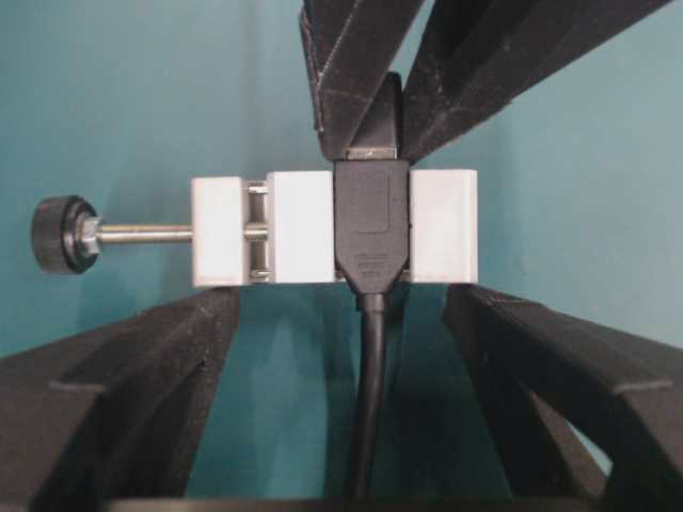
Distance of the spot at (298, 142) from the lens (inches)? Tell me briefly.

The spot at (298, 142) is at a depth of 8.2in.

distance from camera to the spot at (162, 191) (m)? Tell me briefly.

Measured from the camera, the spot at (162, 191) is 0.204m away.

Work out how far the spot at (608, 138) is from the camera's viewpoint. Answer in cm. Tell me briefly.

From the lens, the spot at (608, 138) is about 20.7cm away.

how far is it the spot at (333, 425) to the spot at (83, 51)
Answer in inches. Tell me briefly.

The direct distance between the spot at (333, 425) and the spot at (83, 51) works out to 5.9in.

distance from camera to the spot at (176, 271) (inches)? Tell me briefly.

The camera sees the spot at (176, 271) at a depth of 7.8in.

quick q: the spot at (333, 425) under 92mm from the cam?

No

